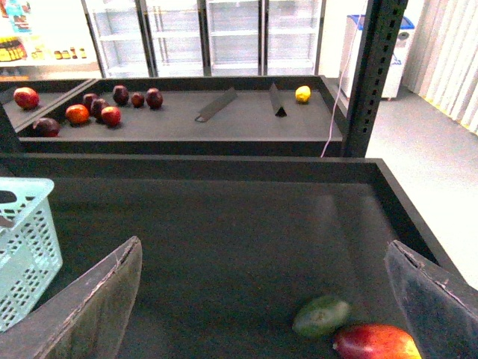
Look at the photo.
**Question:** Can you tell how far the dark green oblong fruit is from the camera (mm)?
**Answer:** The depth is 459 millimetres.

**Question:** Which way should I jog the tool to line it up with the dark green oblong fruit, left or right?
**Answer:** Right, judging by the image.

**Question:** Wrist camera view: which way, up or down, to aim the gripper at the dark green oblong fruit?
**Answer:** Down in the wrist-cam view.

